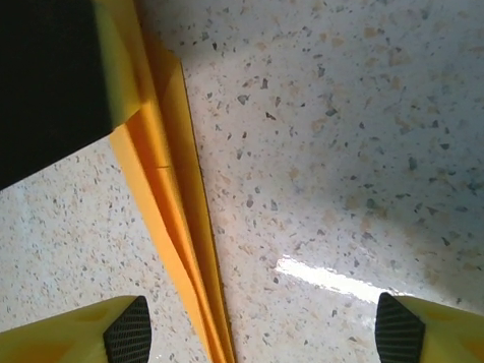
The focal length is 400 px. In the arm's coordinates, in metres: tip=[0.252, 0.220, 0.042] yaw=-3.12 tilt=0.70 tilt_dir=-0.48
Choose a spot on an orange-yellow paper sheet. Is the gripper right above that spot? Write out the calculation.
Orange-yellow paper sheet: at (153, 145)
Where the gripper would land: (331, 268)
Gap right in the picture: about -0.067 m
Gap up in the picture: about 0.034 m
Picture right, in the arm's axes = (cos(yaw), sin(yaw)) = (cos(-3.12), sin(-3.12)) = (-1.000, -0.022)
Picture up, in the arm's axes = (-sin(yaw), cos(yaw)) = (0.022, -1.000)
Move = gap right * picture right + gap up * picture up = -0.067 * (-1.000, -0.022) + 0.034 * (0.022, -1.000) = (0.068, -0.033) m
Goal = tip + move = (0.252, 0.220) + (0.068, -0.033) = (0.320, 0.187) m
Length of the move = sqrt(0.068^2 + (-0.033)^2) = 0.076 m
Lined up (within 0.02 m)? 0.076 >= 0.02, so no
